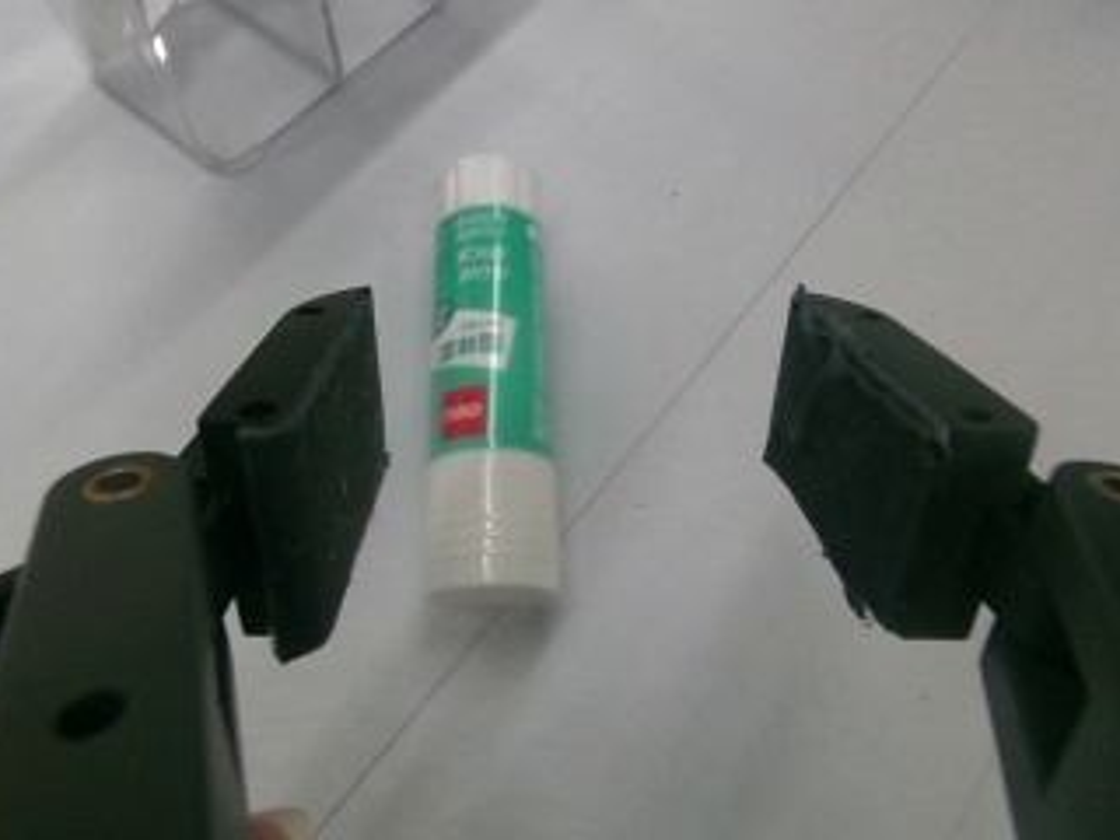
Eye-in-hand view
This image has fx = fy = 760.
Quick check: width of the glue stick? roughly 22 mm
